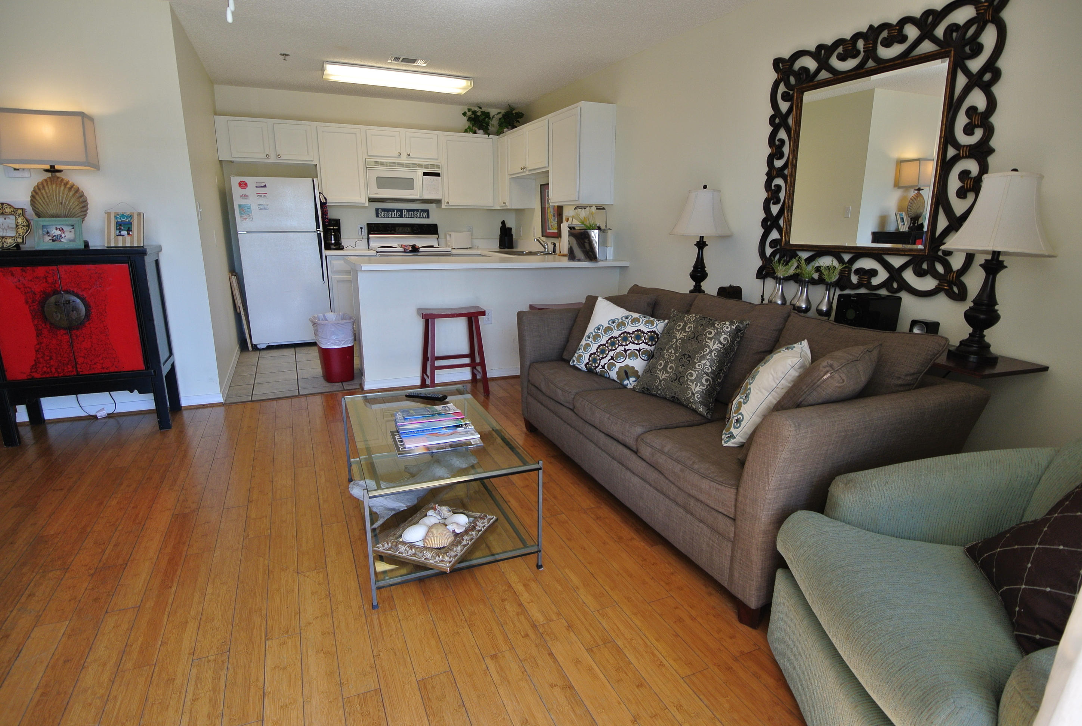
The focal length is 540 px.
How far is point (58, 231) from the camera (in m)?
2.878
